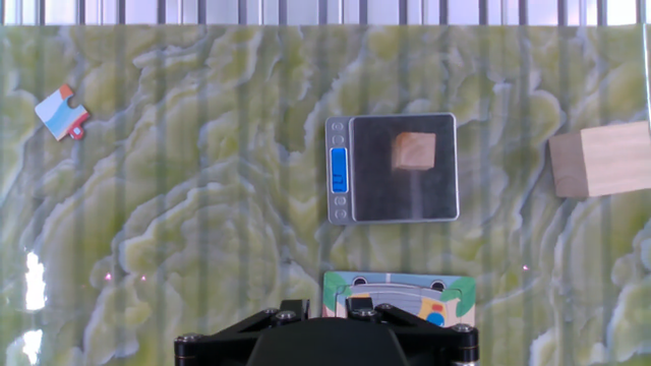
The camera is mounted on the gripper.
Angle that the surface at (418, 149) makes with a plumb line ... 84 degrees
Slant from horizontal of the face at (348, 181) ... 8 degrees
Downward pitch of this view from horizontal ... 88 degrees
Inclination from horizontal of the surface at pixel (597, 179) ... 1 degree
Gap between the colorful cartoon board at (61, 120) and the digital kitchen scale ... 23.4 cm
